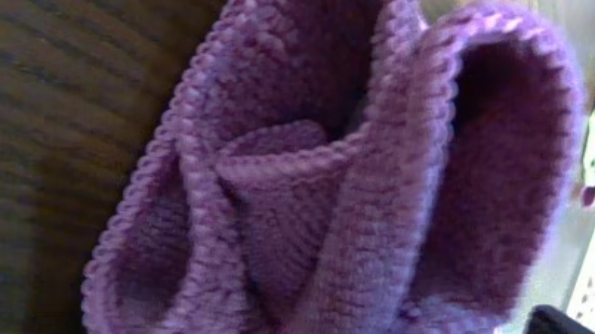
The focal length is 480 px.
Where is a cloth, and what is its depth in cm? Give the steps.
Position in the image: (293, 220)
Edge pixels: (163, 116), (539, 249)
Size in pixels = sqrt((539 - 163)**2 + (249 - 116)**2) = 399 px
Actual size ~ 6.3 cm
Distance from the camera = focal length * actual size / size in pixels = 480 * 6.3 / 399 = 7.6 cm
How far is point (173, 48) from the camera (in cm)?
8.3
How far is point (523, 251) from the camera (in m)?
0.07
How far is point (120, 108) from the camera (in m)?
0.08
